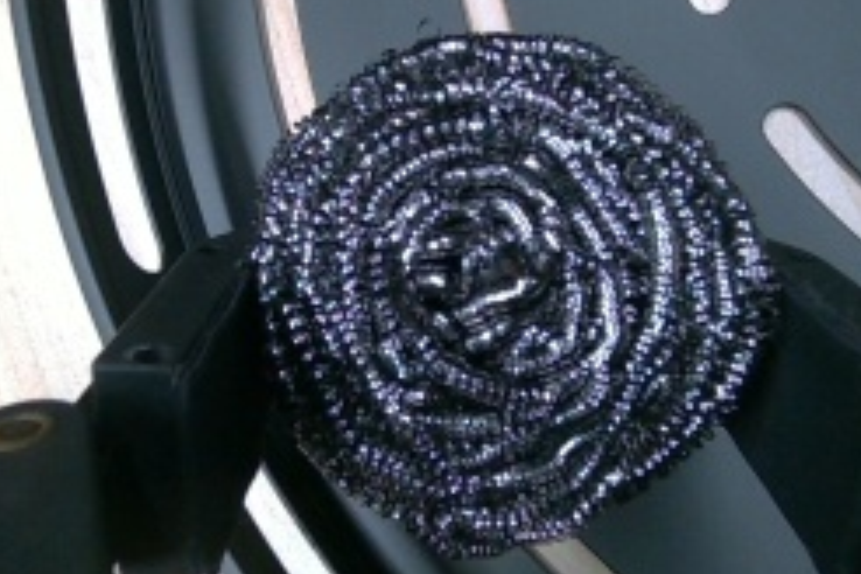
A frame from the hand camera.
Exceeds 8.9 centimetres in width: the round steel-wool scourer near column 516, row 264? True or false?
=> False.
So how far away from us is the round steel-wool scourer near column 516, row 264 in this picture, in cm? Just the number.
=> 6.6
